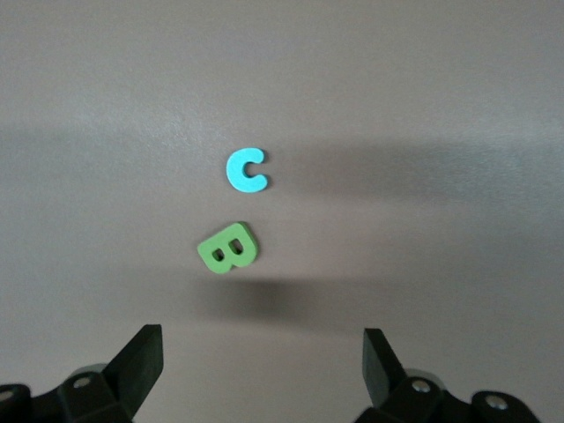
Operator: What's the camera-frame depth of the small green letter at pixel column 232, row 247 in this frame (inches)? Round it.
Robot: Estimated at 8 in.
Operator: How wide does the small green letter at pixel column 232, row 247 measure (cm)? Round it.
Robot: That'd be about 3 cm.
